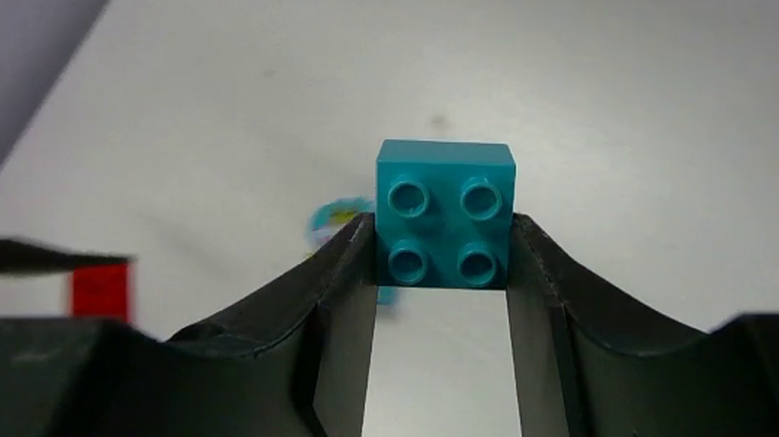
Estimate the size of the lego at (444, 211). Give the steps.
True size ≈ 3.3 cm
Edges: (441, 286), (447, 142)
Size in the image = sqrt((447 - 441)^2 + (286 - 142)^2) = 144 px
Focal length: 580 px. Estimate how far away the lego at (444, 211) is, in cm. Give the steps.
Distance from the camera = focal length * true size / size in the image = 580 * 3.3 / 144 = 13.3 cm
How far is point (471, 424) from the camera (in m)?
0.392
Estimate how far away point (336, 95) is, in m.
0.521
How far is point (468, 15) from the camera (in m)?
0.500
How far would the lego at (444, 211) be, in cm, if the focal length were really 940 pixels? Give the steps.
Distance from the camera = focal length * true size / size in the image = 940 * 3.3 / 144 = 21.5 cm
